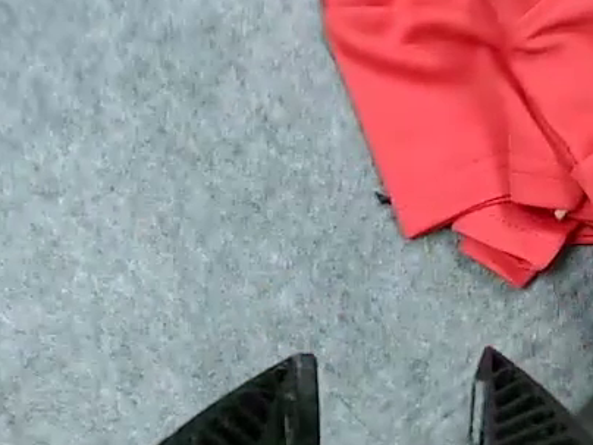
### How far off is the red shirt at 551,68 from whoever took this picture in cm? Reply in plain English.
It's roughly 25.5 cm from the lens.

### Identify whichever of pixel 540,401 and pixel 276,16 lies farther from the camera. Reply in plain English.
Pixel 276,16 is farther.

### Estimate the distance from the camera to pixel 442,147. (in cm) Reply in plain English.
26.2 cm.

